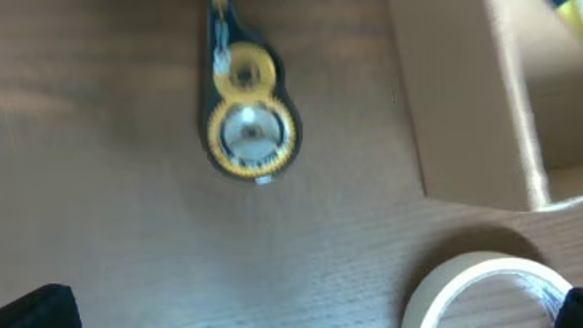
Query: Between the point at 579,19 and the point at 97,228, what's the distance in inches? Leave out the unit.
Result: 10
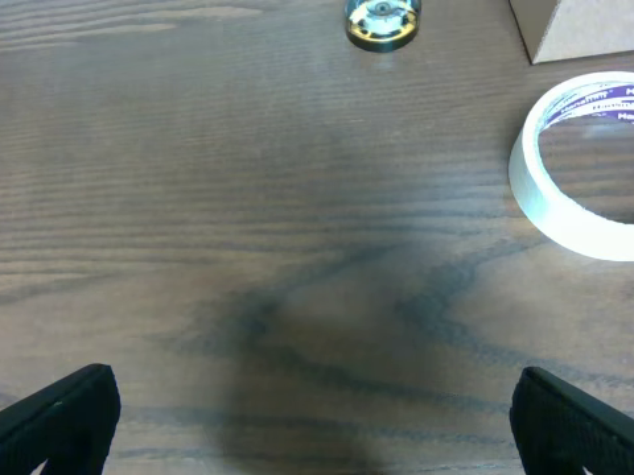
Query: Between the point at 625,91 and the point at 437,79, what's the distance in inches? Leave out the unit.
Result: 4
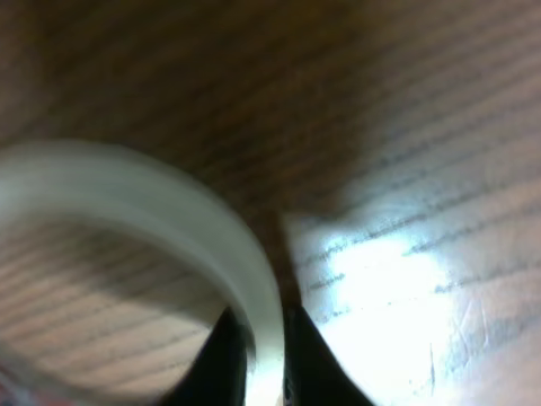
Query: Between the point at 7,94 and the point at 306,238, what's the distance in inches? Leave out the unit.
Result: 3
